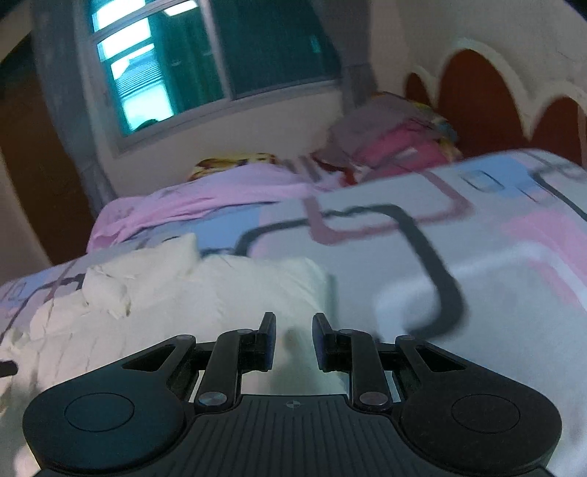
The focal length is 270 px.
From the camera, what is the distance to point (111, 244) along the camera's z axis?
0.578 meters

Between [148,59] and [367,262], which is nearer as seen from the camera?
[367,262]

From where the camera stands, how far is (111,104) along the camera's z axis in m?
1.303

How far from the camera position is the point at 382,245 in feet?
1.035

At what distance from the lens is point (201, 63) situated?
1.314 m

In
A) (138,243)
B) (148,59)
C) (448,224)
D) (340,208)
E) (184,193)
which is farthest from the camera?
(148,59)

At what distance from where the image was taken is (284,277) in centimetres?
27.9

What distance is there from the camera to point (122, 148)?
4.769 feet

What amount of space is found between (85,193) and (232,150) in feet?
3.675

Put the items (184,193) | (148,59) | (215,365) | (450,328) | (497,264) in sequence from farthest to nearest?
(148,59)
(184,193)
(497,264)
(450,328)
(215,365)

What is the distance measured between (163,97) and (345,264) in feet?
5.639

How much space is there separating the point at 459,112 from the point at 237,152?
4.193 ft

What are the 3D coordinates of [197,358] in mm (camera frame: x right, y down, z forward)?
(-33, 36, 85)

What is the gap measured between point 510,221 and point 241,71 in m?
1.647

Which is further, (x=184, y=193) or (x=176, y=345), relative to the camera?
(x=184, y=193)

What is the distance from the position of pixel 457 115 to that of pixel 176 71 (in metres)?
1.610

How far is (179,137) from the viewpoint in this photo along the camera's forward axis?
4.887 feet

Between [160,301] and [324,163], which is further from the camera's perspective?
[324,163]

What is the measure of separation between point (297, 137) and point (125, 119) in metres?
1.163

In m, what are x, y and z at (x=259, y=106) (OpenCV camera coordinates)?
(-0.211, -0.893, 1.483)

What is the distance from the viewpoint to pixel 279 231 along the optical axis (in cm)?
39.3

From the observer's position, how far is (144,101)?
1.364 meters

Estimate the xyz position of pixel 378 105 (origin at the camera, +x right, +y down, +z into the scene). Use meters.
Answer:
(0.434, -0.770, 1.225)
